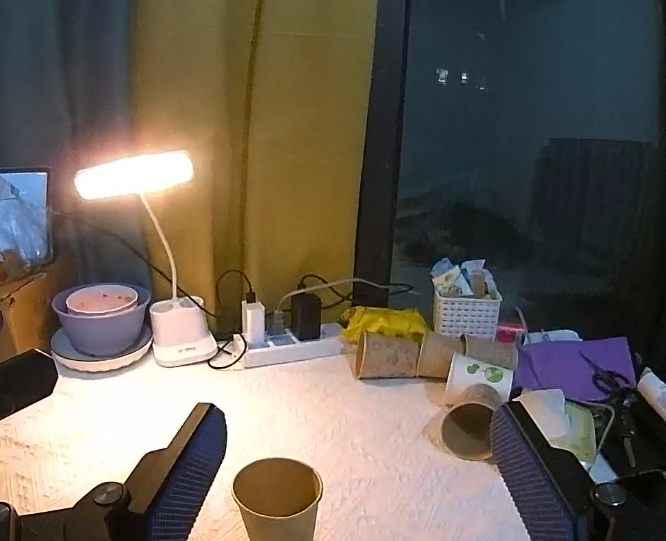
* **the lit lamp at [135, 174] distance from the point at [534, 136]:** 714 millimetres
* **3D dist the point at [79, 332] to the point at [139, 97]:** 353 millimetres
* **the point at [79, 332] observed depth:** 546 millimetres
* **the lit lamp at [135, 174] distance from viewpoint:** 474 millimetres
